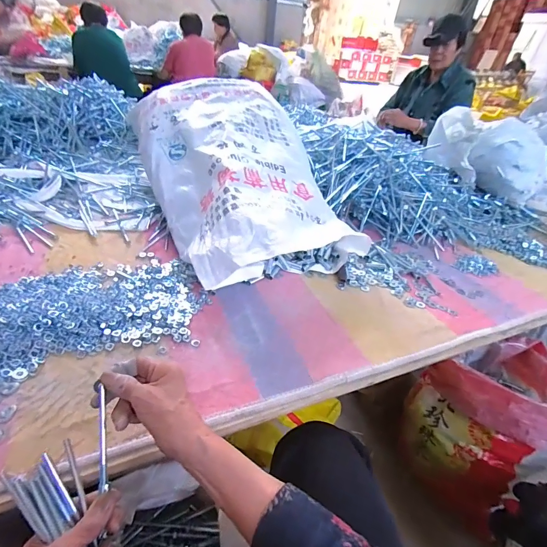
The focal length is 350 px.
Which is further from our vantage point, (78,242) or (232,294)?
(78,242)

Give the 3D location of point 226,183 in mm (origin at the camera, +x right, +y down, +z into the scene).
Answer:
(-96, -183, 703)

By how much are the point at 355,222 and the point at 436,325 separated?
15.06 inches

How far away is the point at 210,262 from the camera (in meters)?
0.615

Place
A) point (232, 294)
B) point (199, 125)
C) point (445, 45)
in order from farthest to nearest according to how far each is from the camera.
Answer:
1. point (445, 45)
2. point (199, 125)
3. point (232, 294)

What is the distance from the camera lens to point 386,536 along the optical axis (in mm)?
433

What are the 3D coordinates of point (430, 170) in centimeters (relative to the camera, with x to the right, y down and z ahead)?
(48.5, -31.8, 106.6)

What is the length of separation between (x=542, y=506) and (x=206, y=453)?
610 mm

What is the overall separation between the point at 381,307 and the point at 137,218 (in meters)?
0.629

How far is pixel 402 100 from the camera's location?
2064 millimetres

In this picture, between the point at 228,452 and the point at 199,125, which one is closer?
the point at 228,452

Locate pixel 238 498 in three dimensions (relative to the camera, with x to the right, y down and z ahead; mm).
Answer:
(-33, 211, 325)

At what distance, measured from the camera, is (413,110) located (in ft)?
6.631

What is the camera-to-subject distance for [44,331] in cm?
53.2

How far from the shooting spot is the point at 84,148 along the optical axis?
1.203m

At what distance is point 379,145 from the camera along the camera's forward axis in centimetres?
102.4

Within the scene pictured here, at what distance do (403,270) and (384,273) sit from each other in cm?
4.9

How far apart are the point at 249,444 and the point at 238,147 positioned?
65.4 centimetres

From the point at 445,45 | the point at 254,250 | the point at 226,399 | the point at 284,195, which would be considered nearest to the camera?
the point at 226,399

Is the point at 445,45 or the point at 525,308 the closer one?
the point at 525,308

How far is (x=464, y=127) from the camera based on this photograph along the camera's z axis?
3.717 ft

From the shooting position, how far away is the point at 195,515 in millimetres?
571

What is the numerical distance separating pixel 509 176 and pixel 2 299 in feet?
4.474
